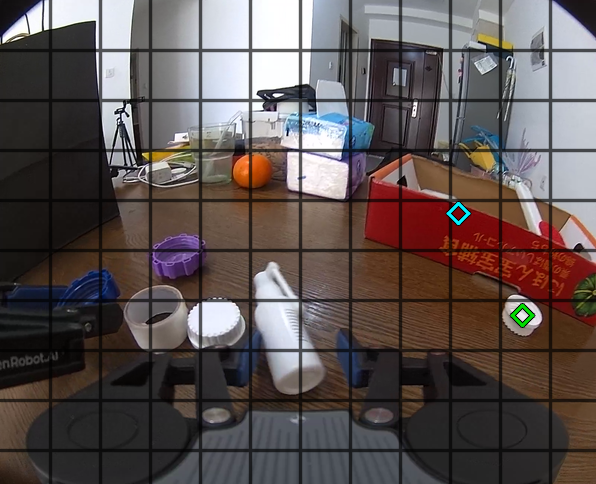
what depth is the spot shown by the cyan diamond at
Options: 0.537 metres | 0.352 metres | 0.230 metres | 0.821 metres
0.230 metres

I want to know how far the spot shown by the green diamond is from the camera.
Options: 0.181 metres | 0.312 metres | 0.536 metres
0.181 metres

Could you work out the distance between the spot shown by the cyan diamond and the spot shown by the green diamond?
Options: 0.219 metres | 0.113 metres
0.113 metres

